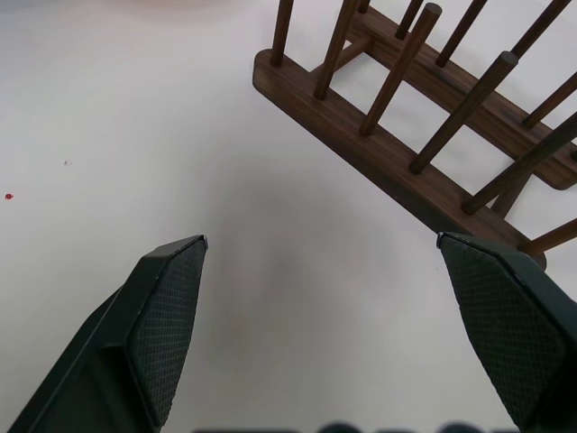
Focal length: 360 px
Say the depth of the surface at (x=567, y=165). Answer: 23.1 cm
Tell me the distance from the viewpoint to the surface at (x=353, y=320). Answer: 17.3 cm
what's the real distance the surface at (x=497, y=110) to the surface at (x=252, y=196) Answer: 18.6 cm
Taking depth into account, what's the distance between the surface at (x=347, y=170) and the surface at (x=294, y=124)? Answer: 4.5 cm
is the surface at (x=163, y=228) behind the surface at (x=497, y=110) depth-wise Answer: no
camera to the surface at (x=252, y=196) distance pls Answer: 19.4 cm
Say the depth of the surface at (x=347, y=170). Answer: 21.7 cm
